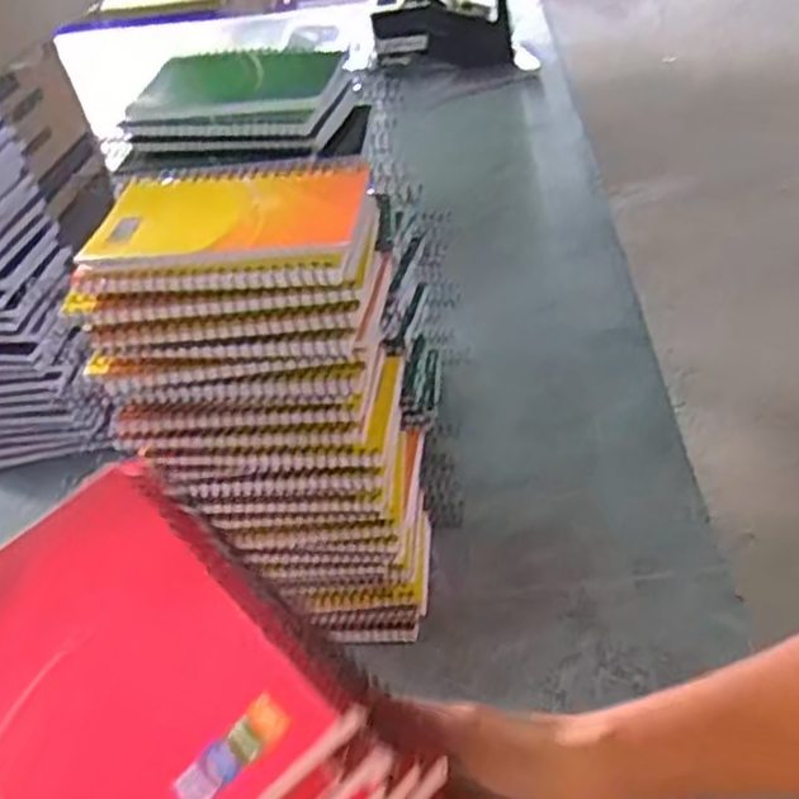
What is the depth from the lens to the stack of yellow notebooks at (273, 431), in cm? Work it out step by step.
Opposite edges: (345, 162), (345, 643)
True size across the view ≈ 28.3 cm
Size in the image = 643 - 162 = 481 px
Focal length ≈ 820 px
Distance = focal length * true size / size in the image = 820 * 28.3 / 481 = 48.2 cm
